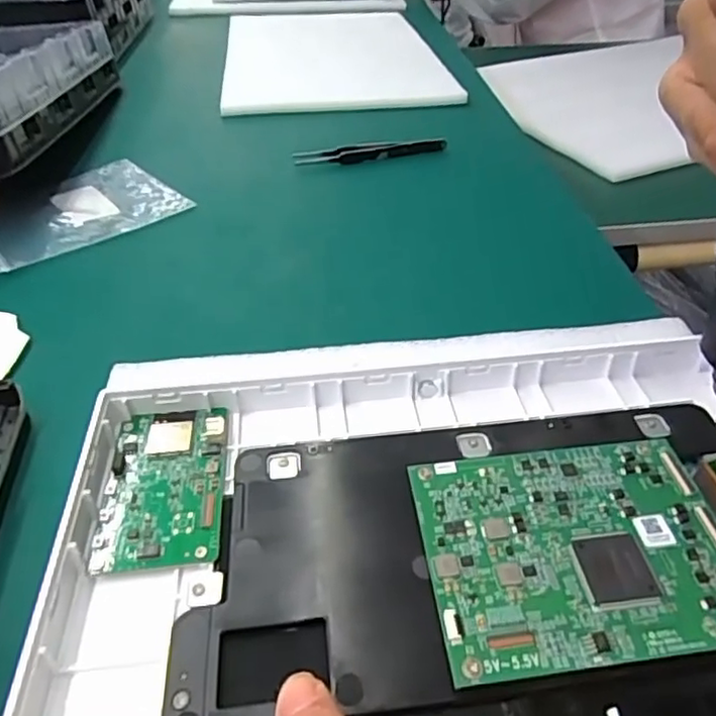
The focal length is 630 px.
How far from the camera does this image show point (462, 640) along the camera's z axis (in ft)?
0.592

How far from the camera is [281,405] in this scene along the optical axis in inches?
10.09

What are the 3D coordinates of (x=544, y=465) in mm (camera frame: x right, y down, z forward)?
(64, 36, 221)

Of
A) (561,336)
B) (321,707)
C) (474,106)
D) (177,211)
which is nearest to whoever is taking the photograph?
(321,707)

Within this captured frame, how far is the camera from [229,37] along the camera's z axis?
0.827m

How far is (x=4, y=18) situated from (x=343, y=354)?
1.679 feet

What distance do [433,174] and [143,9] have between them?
0.546 metres

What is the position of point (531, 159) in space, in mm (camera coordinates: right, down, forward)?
(147, -169, 515)

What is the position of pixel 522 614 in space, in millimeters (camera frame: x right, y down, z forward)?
(46, 71, 185)

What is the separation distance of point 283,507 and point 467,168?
0.353 meters

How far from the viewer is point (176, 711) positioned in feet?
0.569

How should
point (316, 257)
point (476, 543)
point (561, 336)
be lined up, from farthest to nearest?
1. point (316, 257)
2. point (561, 336)
3. point (476, 543)

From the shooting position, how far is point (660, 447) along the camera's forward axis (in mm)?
225

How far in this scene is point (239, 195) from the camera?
16.82 inches

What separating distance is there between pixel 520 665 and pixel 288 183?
1.141ft

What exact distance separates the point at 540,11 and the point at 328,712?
96.2 cm

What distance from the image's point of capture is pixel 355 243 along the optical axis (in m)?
0.460

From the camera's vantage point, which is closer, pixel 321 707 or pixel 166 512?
pixel 321 707

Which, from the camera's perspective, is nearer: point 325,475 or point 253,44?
point 325,475

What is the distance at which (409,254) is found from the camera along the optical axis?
472mm

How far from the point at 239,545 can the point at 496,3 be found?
2.744ft

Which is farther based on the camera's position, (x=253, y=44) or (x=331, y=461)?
(x=253, y=44)

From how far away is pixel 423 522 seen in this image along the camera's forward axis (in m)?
0.207
